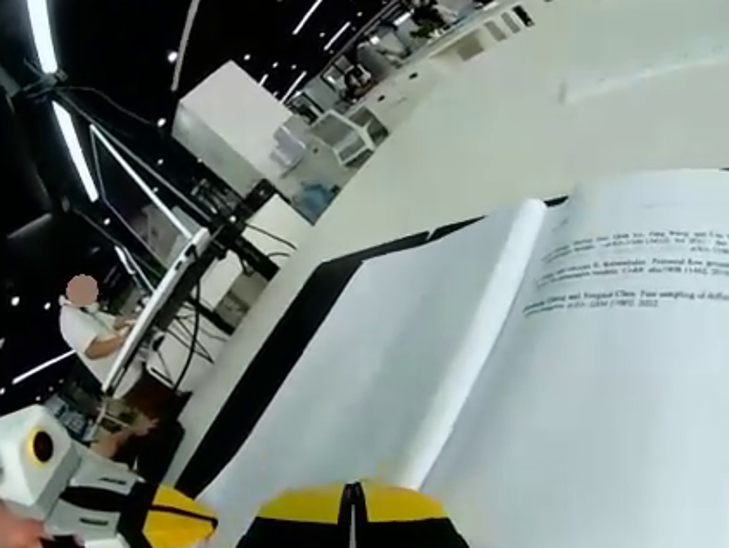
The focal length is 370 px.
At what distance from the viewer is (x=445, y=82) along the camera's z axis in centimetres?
79.3

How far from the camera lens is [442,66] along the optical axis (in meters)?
2.221

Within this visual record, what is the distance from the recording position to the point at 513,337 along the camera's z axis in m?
0.126

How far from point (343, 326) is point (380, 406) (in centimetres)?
10.5

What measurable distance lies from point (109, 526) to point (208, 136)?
459.0cm

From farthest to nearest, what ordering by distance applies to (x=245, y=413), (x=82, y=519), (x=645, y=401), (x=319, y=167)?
(x=319, y=167) → (x=245, y=413) → (x=82, y=519) → (x=645, y=401)

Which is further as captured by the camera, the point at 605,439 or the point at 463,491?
the point at 463,491

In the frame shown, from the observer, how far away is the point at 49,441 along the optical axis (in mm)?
164

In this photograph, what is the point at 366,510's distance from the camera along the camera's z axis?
3.21 inches

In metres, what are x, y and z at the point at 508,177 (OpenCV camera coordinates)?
(0.102, -0.071, 0.242)

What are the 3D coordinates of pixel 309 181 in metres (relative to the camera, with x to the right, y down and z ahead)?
(-0.608, -1.054, 3.995)

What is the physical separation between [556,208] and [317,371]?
17.9 cm

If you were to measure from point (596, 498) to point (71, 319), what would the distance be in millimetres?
2520

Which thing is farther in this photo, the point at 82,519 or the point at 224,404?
the point at 224,404

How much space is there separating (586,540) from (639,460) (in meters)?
0.024

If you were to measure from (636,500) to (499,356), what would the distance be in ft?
0.243

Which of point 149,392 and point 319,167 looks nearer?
point 149,392

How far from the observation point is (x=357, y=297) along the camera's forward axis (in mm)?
280

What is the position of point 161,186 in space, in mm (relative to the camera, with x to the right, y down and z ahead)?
(-284, -134, 454)

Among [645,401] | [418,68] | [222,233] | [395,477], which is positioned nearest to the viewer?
[645,401]

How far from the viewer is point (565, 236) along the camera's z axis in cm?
13.9

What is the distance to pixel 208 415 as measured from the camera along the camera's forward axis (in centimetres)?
35.7

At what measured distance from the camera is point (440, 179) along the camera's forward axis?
1.105ft
